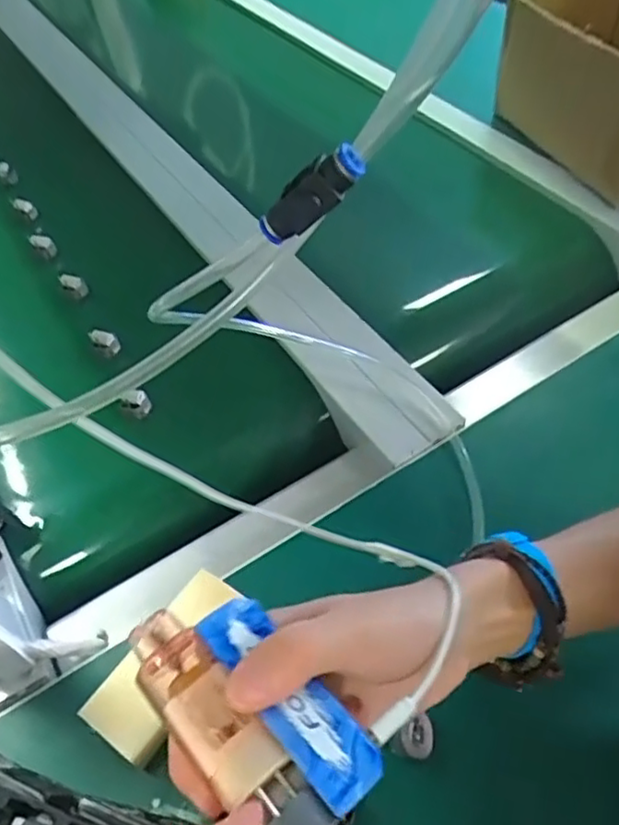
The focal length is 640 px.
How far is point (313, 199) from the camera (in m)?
0.24
